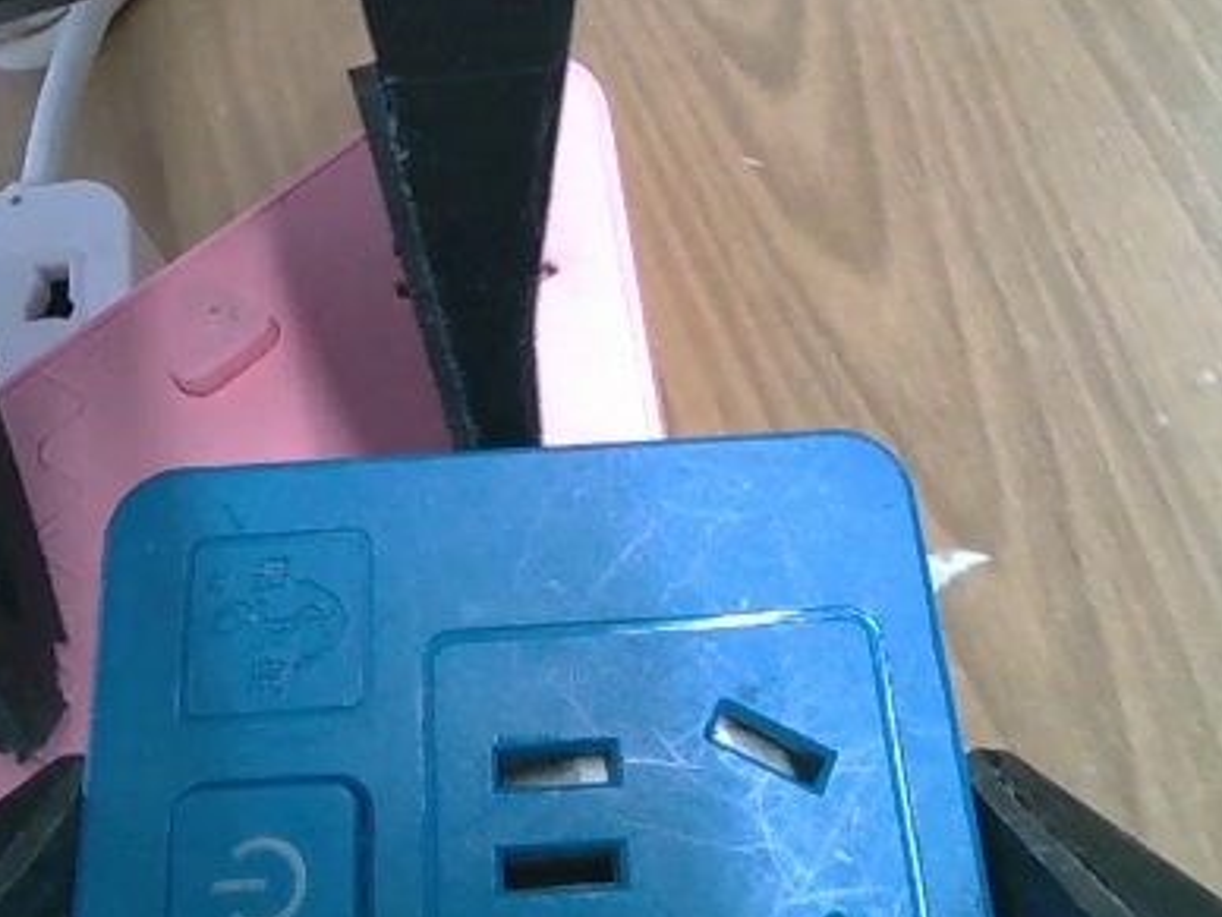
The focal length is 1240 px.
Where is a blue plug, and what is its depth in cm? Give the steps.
Position in the image: (530, 789)
Edge pixels: (86, 784), (965, 784)
Span in pixels = 965 − 86 = 879 px
Real span ≈ 5.7 cm
Depth = focal length × real span ÷ span in pixels = 1240 × 5.7 ÷ 879 = 8.0 cm
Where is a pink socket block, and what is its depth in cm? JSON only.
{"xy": [272, 348], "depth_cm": 15.0}
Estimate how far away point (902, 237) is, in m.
0.185
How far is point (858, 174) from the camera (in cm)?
19.1
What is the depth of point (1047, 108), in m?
0.184
